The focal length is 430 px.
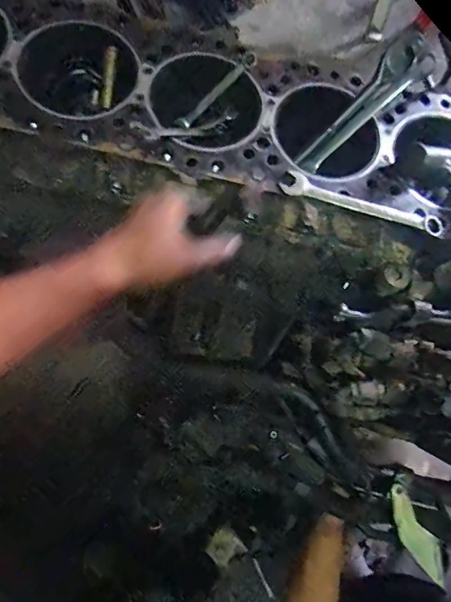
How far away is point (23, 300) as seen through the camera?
0.979 feet

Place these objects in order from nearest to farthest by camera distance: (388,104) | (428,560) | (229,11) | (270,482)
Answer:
(428,560) → (388,104) → (270,482) → (229,11)

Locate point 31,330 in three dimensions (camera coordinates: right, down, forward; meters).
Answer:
(-0.136, 0.021, 0.305)

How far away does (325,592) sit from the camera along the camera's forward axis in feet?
2.140

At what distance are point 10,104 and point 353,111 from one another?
42.1 cm

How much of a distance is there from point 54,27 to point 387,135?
44.3cm

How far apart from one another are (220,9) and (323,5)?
0.389m

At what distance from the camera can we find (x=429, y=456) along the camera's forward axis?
0.557 m

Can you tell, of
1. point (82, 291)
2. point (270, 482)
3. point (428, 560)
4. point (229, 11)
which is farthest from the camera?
point (229, 11)

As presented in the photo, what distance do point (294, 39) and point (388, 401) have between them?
1403mm

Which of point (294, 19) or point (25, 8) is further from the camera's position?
point (294, 19)

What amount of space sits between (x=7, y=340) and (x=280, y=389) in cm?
42.6

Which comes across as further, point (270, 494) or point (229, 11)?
point (229, 11)

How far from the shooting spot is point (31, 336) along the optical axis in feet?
1.005

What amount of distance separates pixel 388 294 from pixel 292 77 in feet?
1.018

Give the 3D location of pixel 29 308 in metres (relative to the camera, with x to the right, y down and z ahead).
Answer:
(-0.136, 0.005, 0.301)

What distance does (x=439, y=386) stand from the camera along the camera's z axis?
1.731 ft

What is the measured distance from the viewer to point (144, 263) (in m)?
0.334

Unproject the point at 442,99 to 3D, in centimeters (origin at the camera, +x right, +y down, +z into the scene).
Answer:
(29.3, -27.2, 58.5)

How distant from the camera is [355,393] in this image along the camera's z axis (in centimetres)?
52.6

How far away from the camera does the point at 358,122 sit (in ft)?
1.857

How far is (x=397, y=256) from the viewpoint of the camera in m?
0.576

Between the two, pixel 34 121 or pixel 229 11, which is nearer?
pixel 34 121
